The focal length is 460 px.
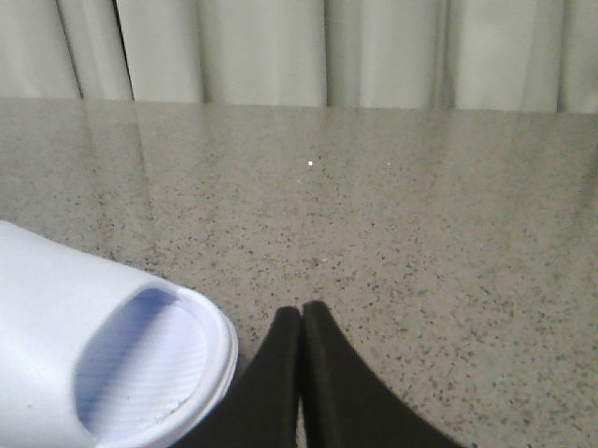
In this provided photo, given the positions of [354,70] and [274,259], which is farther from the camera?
[354,70]

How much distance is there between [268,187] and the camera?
381 mm

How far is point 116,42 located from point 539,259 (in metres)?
0.557

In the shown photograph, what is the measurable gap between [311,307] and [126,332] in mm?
110

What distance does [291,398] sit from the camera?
0.074m

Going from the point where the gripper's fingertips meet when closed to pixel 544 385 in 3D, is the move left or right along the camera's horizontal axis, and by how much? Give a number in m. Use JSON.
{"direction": "right", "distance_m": 0.103}

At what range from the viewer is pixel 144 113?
577 mm

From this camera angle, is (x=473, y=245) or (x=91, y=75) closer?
(x=473, y=245)

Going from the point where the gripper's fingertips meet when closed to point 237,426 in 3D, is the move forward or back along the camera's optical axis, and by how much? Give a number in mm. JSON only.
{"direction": "back", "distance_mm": 51}

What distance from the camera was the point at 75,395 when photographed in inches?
6.04

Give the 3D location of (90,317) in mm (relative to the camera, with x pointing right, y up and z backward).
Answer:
(-79, -38, -171)

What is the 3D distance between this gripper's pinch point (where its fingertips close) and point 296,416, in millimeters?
47

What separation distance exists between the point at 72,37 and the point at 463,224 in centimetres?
55.3

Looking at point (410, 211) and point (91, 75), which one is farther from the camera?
point (91, 75)

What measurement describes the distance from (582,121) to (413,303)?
0.428m

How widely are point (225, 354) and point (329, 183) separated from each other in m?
0.234

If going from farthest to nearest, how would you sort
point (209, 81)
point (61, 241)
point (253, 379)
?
point (209, 81) → point (61, 241) → point (253, 379)

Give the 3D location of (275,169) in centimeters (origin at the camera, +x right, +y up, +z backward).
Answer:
(-2.5, 4.1, -41.6)

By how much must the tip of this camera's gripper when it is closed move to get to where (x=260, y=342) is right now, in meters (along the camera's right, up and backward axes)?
(-0.021, -0.030, -0.104)

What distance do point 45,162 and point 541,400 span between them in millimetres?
429

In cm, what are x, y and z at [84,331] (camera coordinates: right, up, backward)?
(-7.8, -4.2, -16.5)

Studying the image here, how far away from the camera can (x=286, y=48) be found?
581 millimetres

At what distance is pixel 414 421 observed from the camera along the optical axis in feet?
0.215

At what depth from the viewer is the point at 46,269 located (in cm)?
18.9

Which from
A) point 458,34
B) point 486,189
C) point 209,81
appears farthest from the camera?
point 209,81

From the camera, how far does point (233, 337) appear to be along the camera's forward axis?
189mm

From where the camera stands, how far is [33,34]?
0.603m
